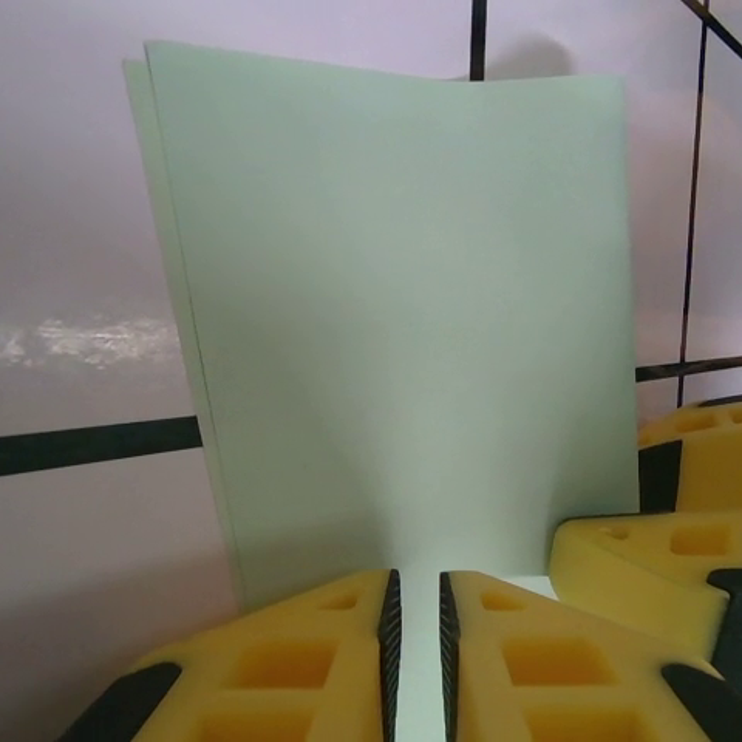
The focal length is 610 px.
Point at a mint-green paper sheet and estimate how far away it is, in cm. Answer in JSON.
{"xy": [399, 262], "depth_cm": 9.6}
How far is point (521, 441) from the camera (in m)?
0.122
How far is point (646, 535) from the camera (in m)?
0.110
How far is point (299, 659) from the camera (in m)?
0.071
